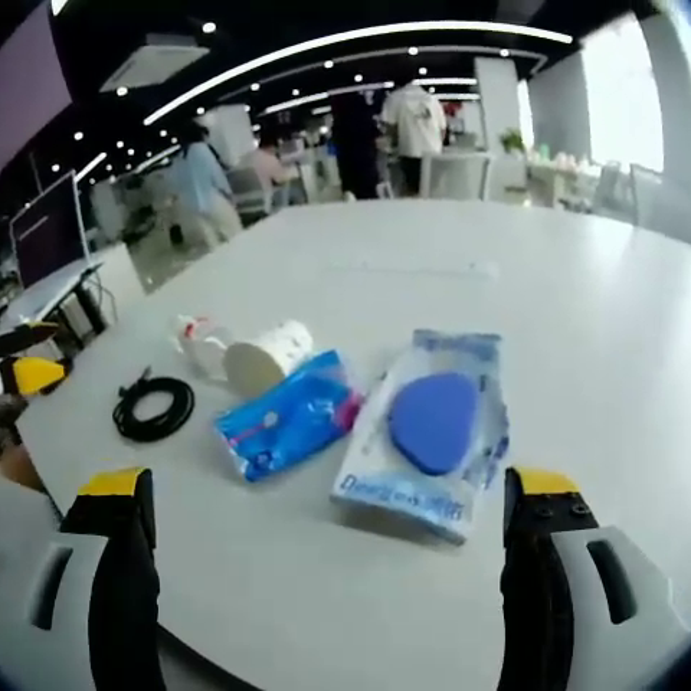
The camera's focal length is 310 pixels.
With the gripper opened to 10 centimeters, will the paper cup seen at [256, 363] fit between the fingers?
Yes.
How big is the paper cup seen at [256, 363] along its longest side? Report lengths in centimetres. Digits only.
9.5
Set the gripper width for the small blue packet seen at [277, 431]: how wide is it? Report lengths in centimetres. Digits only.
6.5
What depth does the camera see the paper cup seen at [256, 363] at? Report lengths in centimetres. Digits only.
26.9
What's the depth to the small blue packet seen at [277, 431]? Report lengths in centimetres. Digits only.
24.9
